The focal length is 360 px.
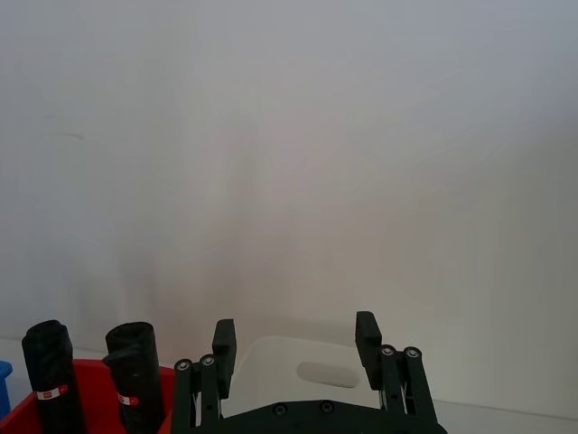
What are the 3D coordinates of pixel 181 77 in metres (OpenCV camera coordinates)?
(-0.127, -0.169, 0.427)

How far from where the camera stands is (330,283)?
481 mm

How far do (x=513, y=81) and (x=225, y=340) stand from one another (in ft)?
1.298

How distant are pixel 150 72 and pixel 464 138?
37.8 cm

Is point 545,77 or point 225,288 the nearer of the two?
point 545,77

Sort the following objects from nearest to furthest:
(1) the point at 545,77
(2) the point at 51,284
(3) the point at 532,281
(1) the point at 545,77 < (3) the point at 532,281 < (2) the point at 51,284

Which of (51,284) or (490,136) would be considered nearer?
(490,136)

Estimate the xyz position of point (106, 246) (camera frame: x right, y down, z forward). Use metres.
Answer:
(-0.267, 0.043, 0.520)

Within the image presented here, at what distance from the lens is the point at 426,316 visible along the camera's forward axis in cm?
47.2

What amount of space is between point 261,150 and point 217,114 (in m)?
0.069

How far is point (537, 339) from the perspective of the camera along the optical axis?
0.455 metres

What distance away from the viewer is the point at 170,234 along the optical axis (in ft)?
1.634

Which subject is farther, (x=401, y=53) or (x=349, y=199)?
(x=349, y=199)

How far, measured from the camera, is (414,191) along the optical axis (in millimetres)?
423

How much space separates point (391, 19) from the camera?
0.371 meters

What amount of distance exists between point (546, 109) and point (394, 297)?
0.275 metres

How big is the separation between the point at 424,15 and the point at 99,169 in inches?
17.29

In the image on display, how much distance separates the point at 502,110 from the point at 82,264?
596 mm

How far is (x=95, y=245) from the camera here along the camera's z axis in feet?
1.714

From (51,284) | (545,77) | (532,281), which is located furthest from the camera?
(51,284)

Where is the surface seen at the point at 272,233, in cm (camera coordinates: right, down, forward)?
(-2.0, 2.2, 47.2)

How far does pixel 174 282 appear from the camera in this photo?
1.712 feet

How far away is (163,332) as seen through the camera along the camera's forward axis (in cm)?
55.5
